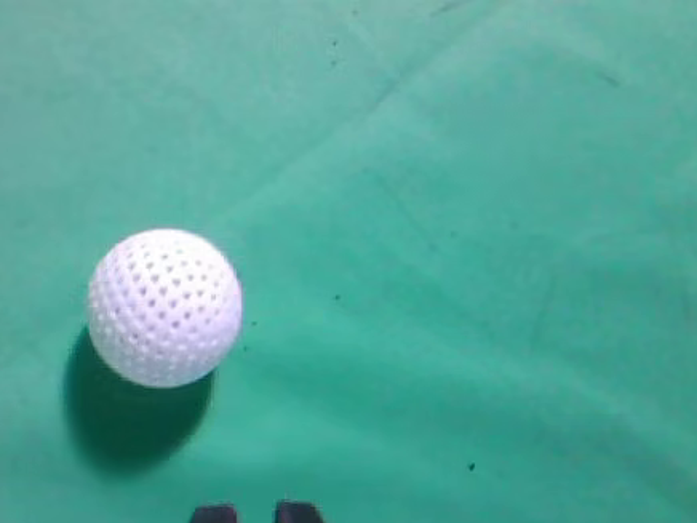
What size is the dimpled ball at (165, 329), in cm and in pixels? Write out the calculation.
Physical size ≈ 3.7 cm
Endpoints: (165, 229), (165, 387)
Apparent size = 387 - 229 = 158 px
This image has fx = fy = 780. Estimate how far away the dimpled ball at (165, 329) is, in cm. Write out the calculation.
Depth = focal length × physical size / apparent size = 780 × 3.7 / 158 = 18.3 cm
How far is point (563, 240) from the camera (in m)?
0.235
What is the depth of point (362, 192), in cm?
22.8
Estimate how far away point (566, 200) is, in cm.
23.7
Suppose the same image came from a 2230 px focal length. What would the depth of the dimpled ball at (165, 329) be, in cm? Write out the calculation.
Depth = focal length × physical size / apparent size = 2230 × 3.7 / 158 = 52.2 cm
